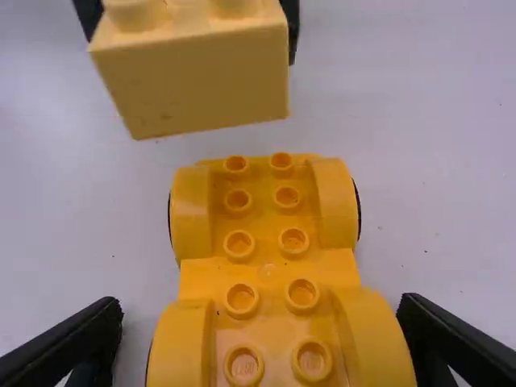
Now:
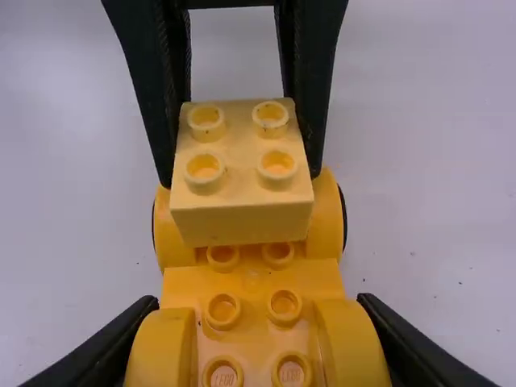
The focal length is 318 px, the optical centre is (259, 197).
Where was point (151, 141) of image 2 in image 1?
moved
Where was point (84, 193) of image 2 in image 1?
[56, 195]
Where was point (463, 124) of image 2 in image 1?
[421, 105]
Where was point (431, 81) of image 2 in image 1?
[390, 67]
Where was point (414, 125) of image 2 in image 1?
[375, 109]
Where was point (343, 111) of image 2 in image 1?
[307, 101]
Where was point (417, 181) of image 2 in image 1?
[378, 160]
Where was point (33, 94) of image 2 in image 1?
[1, 105]
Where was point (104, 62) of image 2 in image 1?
[72, 70]
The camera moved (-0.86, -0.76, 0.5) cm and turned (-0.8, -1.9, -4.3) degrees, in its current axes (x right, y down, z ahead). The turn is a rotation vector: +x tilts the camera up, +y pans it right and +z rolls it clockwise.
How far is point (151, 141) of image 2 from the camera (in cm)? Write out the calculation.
Match in image 1: it moved, so can't triangulate
Depth by eye ≈ 7.9 cm
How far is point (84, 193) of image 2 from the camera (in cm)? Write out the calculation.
Match in image 1: (56, 195)
Lens distortion: small
Without the rotation = (56, 195) rotated by (0.8, 1.9, 4.3) degrees = (71, 176)
Parallax in y = 176 - 193 = -17 px
Pixels from centre = 176 - 197 = -21 px
Depth = (focal length × move down - pixels from centre × move ahead) / parallax = (318 × (-0.76) - (-21) × 0.5) / (-17) = (-241.68 - (-10.5)) / (-17) = -231.18 / (-17) = 13.6 cm
